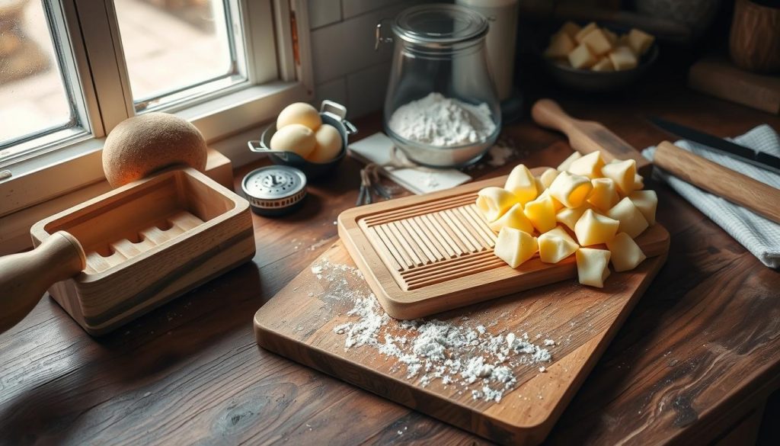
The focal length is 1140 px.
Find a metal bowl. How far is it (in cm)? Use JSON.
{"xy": [598, 76], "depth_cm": 136.3}
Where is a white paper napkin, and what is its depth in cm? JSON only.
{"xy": [404, 175], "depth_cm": 124.8}
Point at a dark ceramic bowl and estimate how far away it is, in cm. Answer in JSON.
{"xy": [299, 162], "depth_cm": 121.2}
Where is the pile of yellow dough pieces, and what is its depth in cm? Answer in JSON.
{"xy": [570, 214], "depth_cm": 109.0}
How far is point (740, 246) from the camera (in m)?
1.153
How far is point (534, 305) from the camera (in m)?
1.066
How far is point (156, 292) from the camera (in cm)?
104.9
